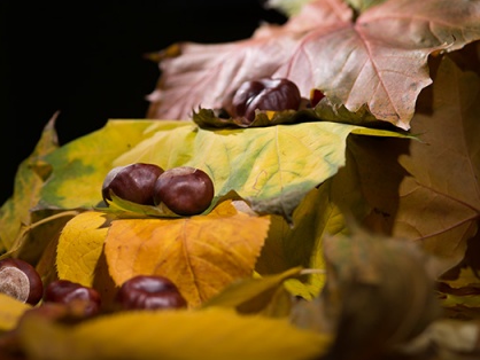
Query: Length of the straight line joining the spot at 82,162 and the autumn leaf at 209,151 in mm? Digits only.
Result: 87
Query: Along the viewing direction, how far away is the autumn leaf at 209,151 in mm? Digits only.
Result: 541
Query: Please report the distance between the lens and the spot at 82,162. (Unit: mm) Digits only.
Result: 593
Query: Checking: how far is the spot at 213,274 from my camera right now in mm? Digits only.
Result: 468
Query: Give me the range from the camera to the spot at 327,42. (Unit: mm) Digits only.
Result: 594
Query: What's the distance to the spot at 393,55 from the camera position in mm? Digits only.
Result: 554
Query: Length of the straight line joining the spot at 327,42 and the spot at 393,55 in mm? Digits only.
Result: 51
